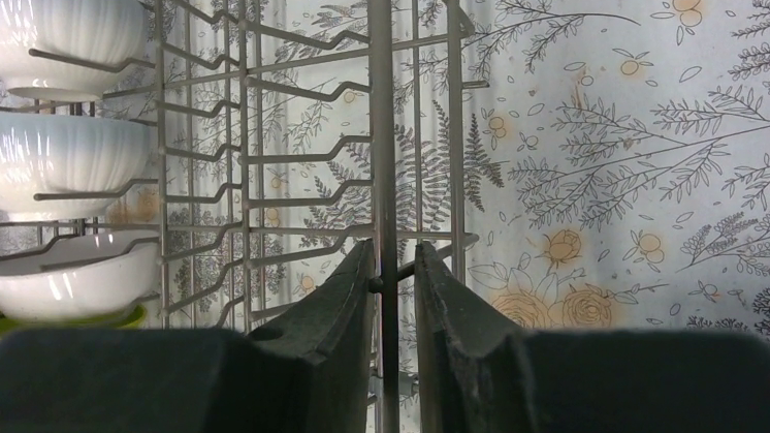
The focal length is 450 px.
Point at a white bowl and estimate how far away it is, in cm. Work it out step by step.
Position in the image: (26, 154)
Endpoints: (52, 115), (52, 219)
Size in pixels = 219 - 115 = 104 px
True size ~ 6.6 cm
Depth = focal length * true size / size in pixels = 450 * 6.6 / 104 = 28.6 cm
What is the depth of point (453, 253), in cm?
28.1
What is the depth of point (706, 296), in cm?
23.3
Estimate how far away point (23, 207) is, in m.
0.271
